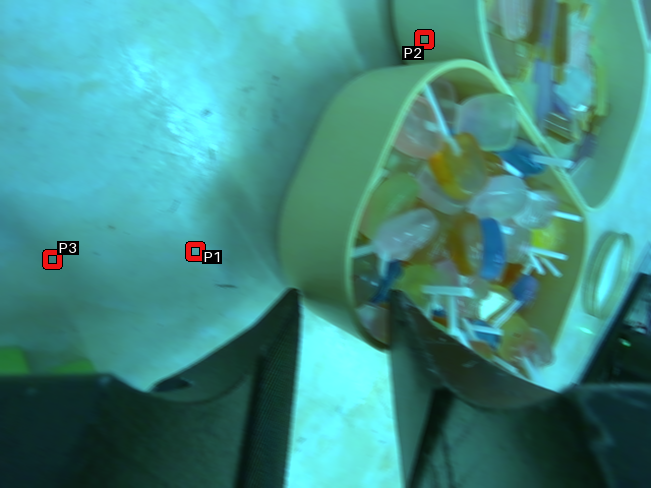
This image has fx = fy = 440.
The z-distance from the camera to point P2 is 16 cm.
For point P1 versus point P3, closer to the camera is point P3.
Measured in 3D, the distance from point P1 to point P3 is 4 cm.
